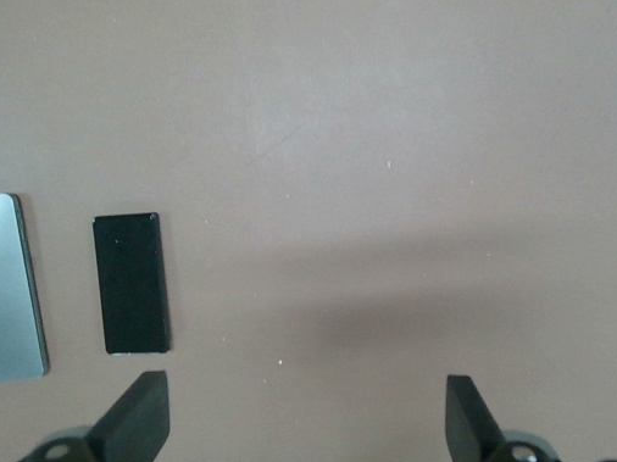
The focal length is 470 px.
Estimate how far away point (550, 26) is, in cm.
48.3
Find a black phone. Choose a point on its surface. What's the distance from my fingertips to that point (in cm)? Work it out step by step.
Where the fingertips would meet: pixel (312, 385), depth ≈ 16.4 cm
Black phone: pixel (127, 239), depth ≈ 51.3 cm
Ahead = object depth - fingertip depth = 51.3 - 16.4 = 34.9 cm
Right of the fingertips ≈ -22.5 cm
Down from the fingertips ≈ -3.2 cm
Distance = sqrt(ahead^2 + right^2 + down^2) = sqrt(34.9^2 + (-22.5)^2 + (-3.2)^2) = 41.6 cm
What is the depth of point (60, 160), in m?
0.517
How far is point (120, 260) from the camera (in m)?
0.516
